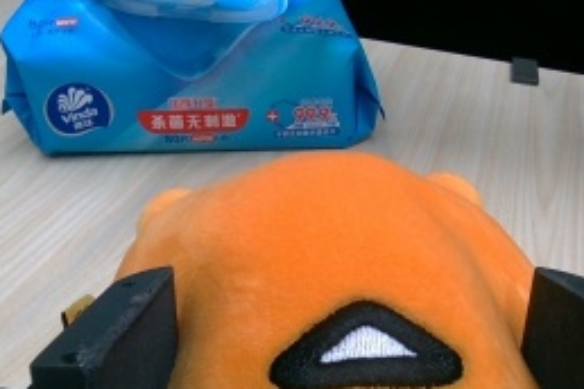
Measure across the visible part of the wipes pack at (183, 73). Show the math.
Real size ≈ 19.5 cm
Opposite edges: (7, 73), (370, 73)
Size in pixels = 370 − 7 = 363 px
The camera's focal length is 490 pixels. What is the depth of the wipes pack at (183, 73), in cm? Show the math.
Depth = focal length × real size ÷ size in pixels = 490 × 19.5 ÷ 363 = 26.3 cm
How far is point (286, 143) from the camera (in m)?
0.29
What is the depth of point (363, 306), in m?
0.08
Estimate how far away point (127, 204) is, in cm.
26.0
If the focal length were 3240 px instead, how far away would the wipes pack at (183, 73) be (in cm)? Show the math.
Depth = focal length × real size ÷ size in pixels = 3240 × 19.5 ÷ 363 = 174.0 cm
